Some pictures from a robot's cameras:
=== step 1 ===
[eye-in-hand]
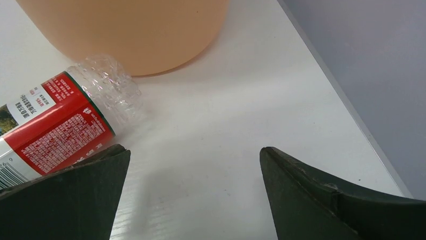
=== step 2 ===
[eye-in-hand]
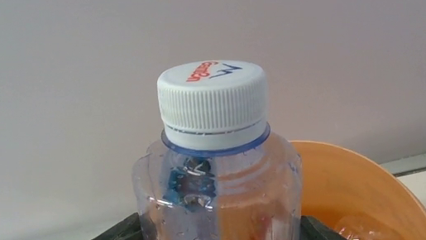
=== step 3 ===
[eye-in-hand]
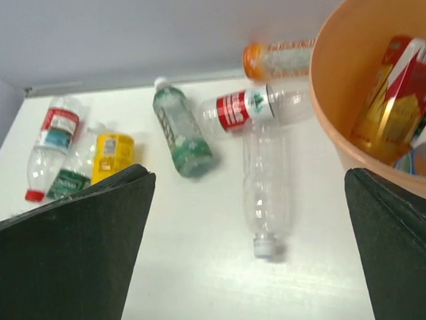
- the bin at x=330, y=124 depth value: 28.8 centimetres
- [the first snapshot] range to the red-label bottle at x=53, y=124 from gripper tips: 9.2 centimetres
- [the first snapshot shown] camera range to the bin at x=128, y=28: 17.6 centimetres
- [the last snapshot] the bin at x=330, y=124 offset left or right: right 6.6 centimetres
